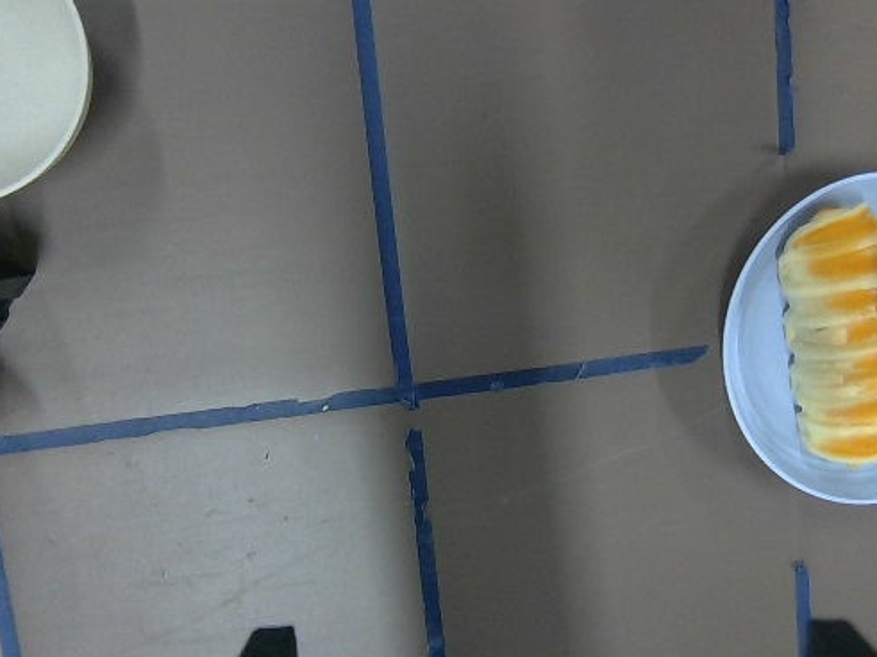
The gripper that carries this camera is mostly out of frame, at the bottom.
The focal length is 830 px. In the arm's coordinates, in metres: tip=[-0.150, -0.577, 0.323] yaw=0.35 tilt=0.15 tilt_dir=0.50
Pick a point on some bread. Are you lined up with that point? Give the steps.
Bread: at (842, 363)
Where the gripper would land: (420, 396)
Error right in the picture ≈ 0.239 m
Error up in the picture ≈ 0.015 m
Picture right, in the arm's axes = (cos(yaw), sin(yaw)) = (cos(0.35), sin(0.35)) = (0.939, 0.343)
Picture up, in the arm's axes = (-sin(yaw), cos(yaw)) = (-0.343, 0.939)
Move = error right * picture right + error up * picture up = 0.239 * (0.939, 0.343) + 0.015 * (-0.343, 0.939) = (0.219, 0.096) m
New position = tip + move = (-0.150, -0.577) + (0.219, 0.096) = (0.069, -0.481) m
Distance to move = sqrt(0.219^2 + 0.096^2) = 0.239 m
Lined up (within 0.02 m)? 0.239 >= 0.02, so no
